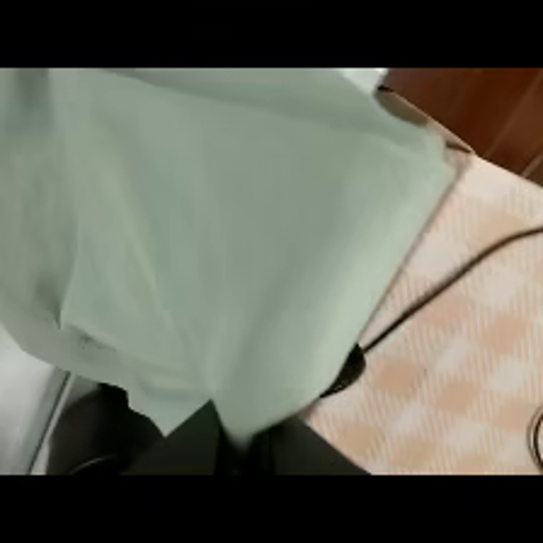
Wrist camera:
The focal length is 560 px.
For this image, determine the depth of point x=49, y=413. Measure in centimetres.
40.8cm
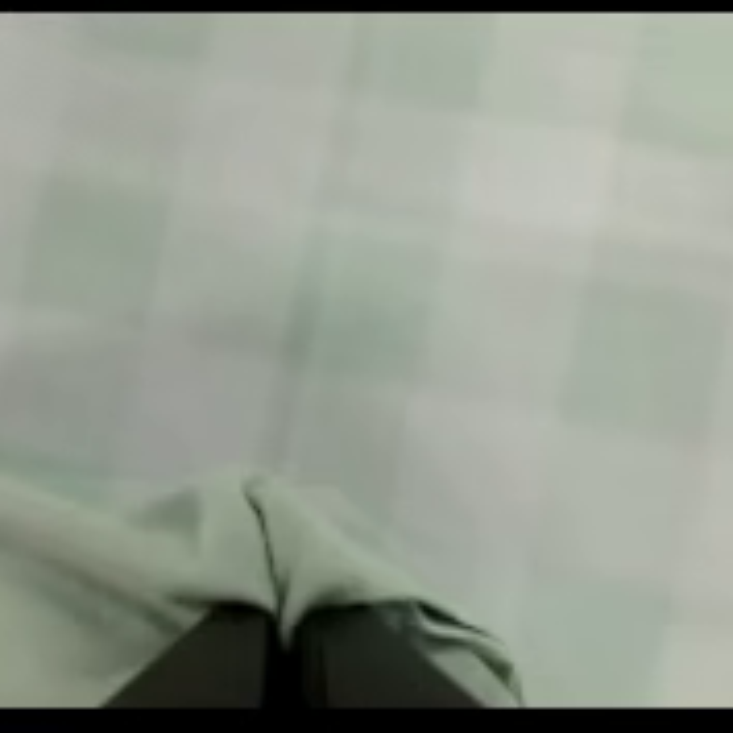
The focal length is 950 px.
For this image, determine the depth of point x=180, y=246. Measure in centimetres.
27.1cm
